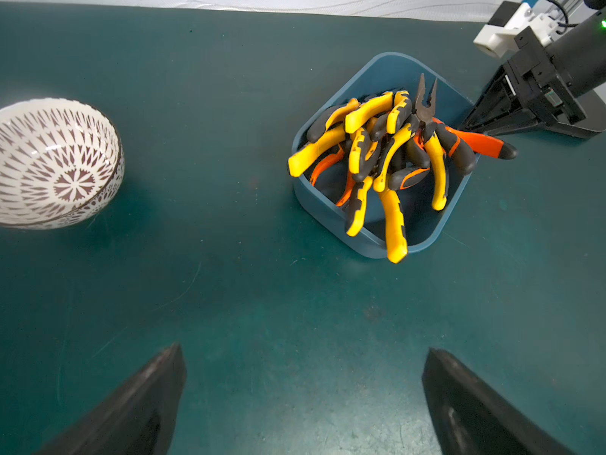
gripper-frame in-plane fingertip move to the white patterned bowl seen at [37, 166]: 24.8 cm to the left; 2.3 cm up.
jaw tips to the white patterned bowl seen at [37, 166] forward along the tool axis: 16.9 cm.
